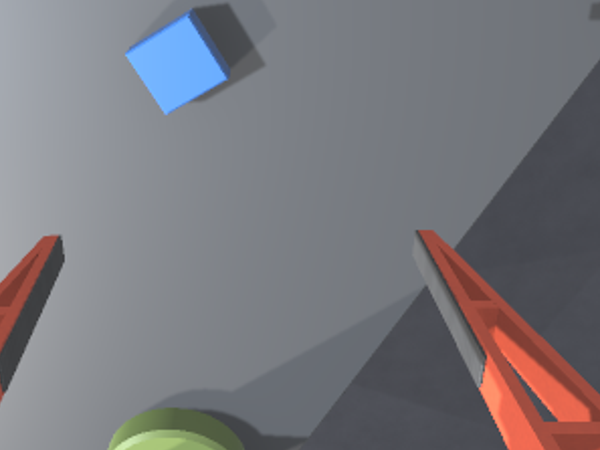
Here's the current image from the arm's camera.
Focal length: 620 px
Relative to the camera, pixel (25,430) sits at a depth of 400mm.
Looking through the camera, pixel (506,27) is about 294mm away.
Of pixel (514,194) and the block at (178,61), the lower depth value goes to the block at (178,61).
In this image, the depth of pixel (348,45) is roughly 293mm.
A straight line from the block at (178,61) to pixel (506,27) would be 152mm long.
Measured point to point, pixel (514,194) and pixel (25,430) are 867mm apart.
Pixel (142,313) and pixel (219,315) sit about 44mm from each other.
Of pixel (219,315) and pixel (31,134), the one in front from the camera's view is pixel (31,134).
